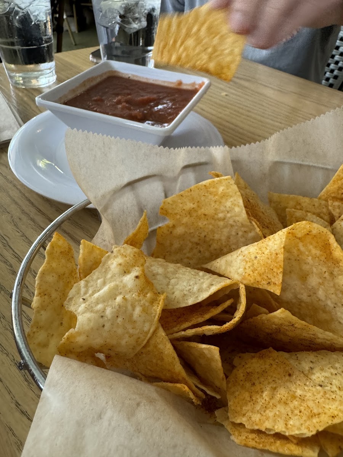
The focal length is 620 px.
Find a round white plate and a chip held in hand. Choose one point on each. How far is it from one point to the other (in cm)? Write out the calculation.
Round white plate: at (52, 158), depth ≈ 46.8 cm
Chip held in hand: at (199, 42), depth ≈ 47.8 cm
Gap across the image ≈ 14.3 cm
Depth gap = 47.8 - 46.8 = 1.0 cm
Straight-line distance = √(gap across the image² + depth gap²) = √(14.3² + 1.0²) = 14.3 cm
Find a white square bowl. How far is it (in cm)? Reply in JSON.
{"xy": [115, 122], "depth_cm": 47.3}
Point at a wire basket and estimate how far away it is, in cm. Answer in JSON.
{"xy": [17, 298], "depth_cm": 32.6}
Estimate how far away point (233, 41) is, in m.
0.48
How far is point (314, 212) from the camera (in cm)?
38.2
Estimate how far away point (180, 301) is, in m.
0.33
